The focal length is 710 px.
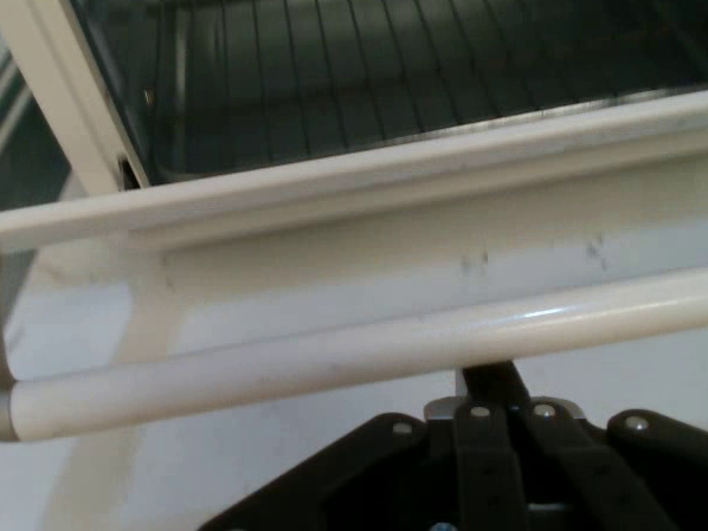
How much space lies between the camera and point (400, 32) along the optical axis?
511 millimetres

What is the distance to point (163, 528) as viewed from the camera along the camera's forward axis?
349 mm

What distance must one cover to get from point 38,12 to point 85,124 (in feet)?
0.21

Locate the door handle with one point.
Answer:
(330, 362)

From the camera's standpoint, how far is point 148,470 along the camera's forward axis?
37.0 cm

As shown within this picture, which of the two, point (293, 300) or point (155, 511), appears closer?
point (155, 511)

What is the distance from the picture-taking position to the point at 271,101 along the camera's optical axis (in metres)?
0.47

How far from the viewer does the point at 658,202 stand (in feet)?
1.43

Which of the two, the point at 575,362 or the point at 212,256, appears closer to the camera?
the point at 575,362

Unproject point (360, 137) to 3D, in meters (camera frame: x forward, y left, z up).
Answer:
(0.439, -0.004, 0.079)

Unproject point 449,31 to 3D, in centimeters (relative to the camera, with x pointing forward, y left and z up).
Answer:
(50.6, -6.7, 16.5)

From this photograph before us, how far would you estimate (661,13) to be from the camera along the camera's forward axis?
491mm

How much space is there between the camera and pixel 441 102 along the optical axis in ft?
1.49

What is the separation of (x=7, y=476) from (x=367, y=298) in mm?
214

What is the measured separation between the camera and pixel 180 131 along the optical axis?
46.9 centimetres

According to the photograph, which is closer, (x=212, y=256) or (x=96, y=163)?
(x=96, y=163)

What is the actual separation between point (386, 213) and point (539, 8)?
0.19 m

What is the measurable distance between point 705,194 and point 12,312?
431 millimetres
